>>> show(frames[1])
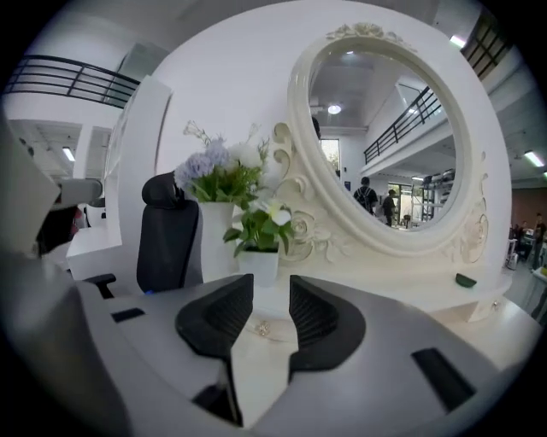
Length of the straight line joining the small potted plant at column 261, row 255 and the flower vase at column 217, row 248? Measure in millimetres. roughly 112 millimetres
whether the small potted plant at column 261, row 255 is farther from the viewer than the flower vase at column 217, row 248 no
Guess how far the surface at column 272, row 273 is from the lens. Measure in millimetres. roughly 197 millimetres
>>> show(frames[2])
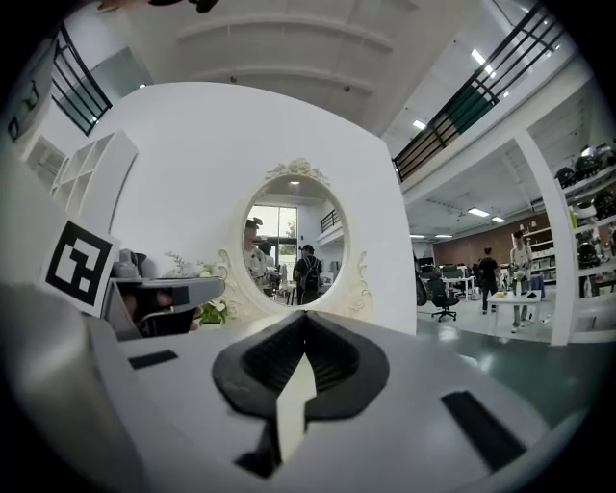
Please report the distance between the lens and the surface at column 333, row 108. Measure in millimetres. roughly 3247 millimetres
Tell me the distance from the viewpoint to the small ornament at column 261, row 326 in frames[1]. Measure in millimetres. roughly 168 millimetres
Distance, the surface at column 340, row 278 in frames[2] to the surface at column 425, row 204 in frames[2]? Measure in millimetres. roughly 3412 millimetres
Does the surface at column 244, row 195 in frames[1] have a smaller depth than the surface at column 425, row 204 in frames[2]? yes
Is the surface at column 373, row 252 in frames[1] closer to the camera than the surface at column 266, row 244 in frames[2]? yes
